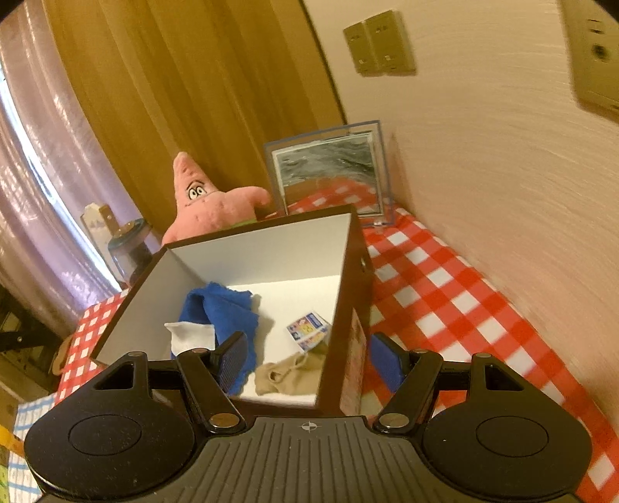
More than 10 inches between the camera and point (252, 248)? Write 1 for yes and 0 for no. 1
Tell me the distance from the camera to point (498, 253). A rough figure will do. 11 inches.
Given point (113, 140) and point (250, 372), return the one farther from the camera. Point (113, 140).
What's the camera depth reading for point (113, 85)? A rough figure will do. 15 inches.
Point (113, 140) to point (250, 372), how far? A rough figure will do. 21 inches.
